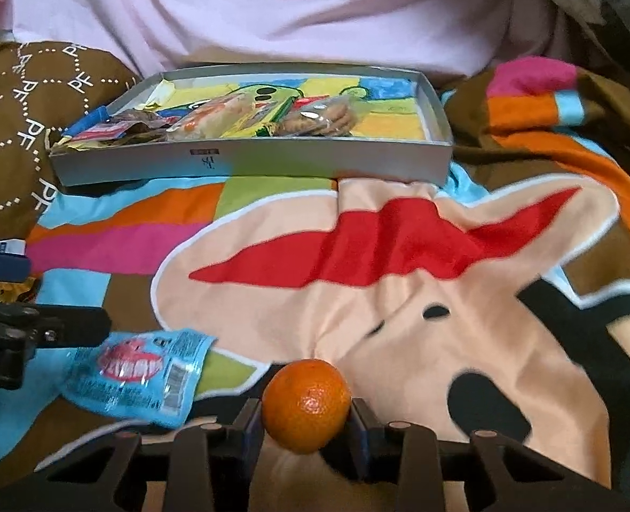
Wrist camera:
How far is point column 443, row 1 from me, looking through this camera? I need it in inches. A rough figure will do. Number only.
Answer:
18
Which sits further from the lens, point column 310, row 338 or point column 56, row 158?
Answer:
point column 56, row 158
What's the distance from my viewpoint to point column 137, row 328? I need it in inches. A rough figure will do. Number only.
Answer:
9
